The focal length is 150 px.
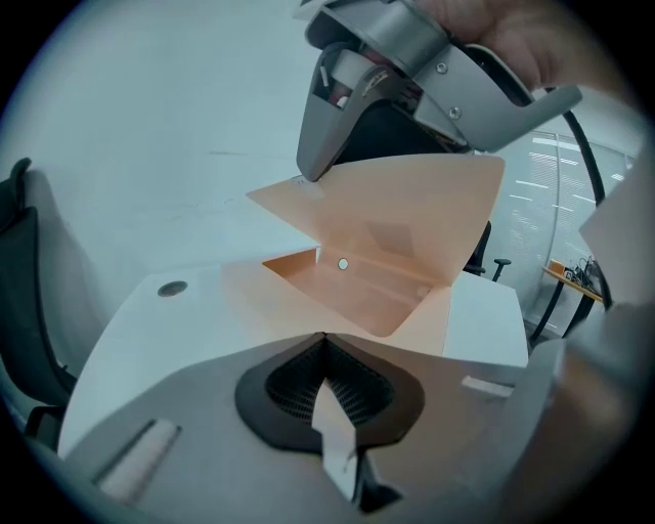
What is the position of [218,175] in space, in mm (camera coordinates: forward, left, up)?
(329, 289, 221)

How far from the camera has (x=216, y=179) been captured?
0.330 metres

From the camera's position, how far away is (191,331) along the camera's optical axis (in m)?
0.169

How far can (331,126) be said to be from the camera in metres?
0.074

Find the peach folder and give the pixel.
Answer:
(348, 292)

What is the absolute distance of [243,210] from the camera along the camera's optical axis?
0.396m

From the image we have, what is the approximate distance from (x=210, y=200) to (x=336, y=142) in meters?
0.411

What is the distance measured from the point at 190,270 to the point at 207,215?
152mm

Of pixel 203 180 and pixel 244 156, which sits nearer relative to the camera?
pixel 203 180

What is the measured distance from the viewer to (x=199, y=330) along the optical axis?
17.6cm

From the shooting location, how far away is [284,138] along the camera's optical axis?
1.292 feet

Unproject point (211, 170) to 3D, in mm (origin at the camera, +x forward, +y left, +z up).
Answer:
(314, 304, 232)

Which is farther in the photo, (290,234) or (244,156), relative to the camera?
(290,234)

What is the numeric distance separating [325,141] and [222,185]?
0.401 m

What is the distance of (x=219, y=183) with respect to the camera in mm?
338

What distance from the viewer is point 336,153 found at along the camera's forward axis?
9.5 centimetres

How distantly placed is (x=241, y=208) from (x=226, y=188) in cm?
6.7

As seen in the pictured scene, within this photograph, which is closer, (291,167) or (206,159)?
(206,159)
